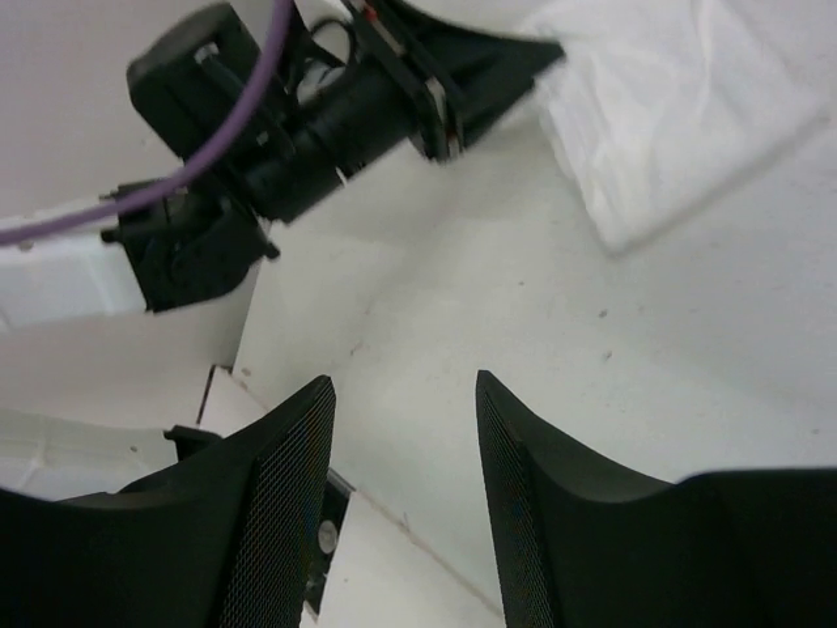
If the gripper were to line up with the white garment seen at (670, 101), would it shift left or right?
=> right
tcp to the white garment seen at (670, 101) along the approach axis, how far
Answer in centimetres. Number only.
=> 22.3
